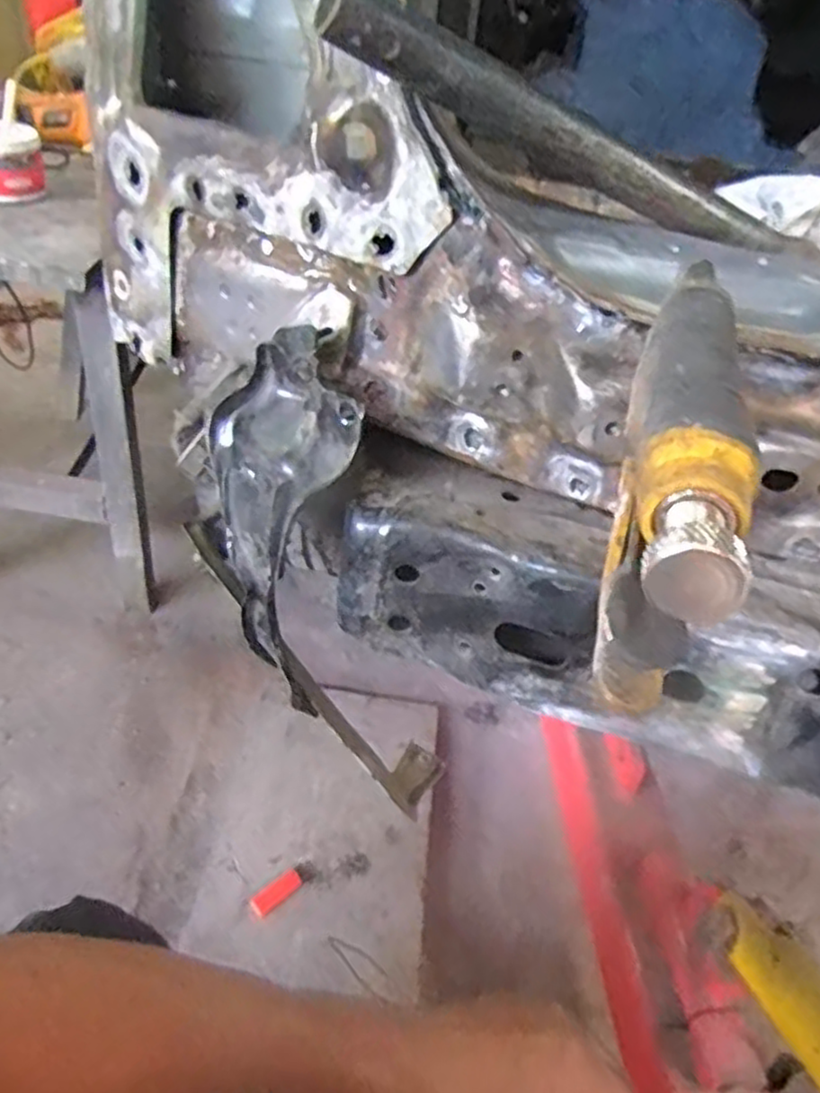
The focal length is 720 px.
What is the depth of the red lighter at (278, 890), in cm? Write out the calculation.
Endpoints: (252, 911), (311, 865)
Real span ≈ 9.7 cm
Apparent span = √((311 − 252)² + (911 − 865)²) = 75 px
Distance from the camera = focal length × real span / apparent span = 720 × 9.7 / 75 = 93.1 cm
